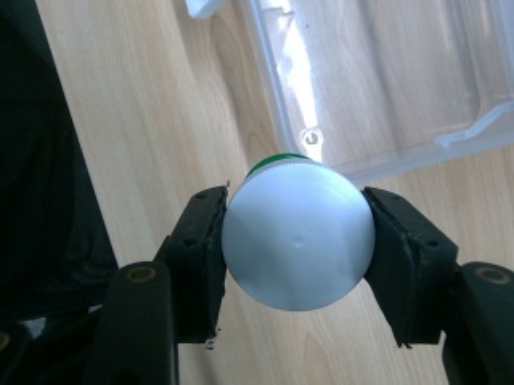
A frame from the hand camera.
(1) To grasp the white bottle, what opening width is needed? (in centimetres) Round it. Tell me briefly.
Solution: From the image, the width of the white bottle is estimated at 4 cm.
